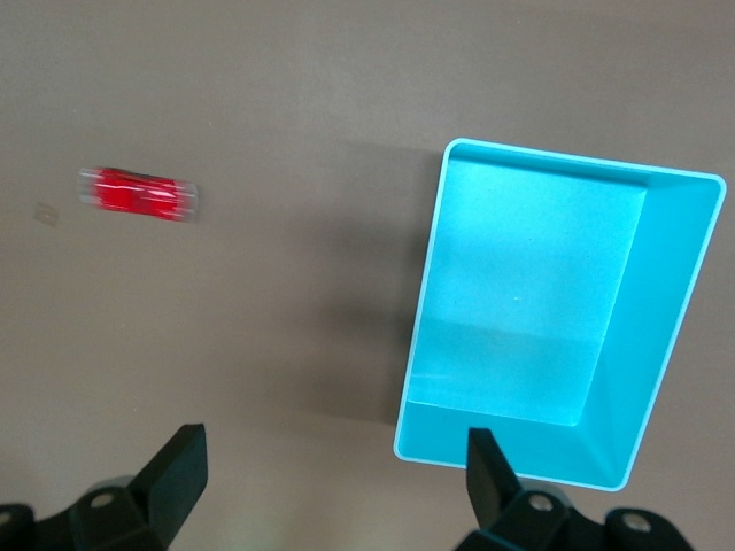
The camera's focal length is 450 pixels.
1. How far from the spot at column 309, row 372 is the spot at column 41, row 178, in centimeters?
Around 38.2 centimeters.
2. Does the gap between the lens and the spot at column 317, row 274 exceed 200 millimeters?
yes
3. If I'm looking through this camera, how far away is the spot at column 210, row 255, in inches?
Depth: 20.3 inches.
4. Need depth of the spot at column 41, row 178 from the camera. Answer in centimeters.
Depth: 50.4 centimeters.
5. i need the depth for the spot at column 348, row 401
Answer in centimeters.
About 55.3 centimeters from the camera.
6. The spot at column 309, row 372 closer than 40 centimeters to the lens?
no
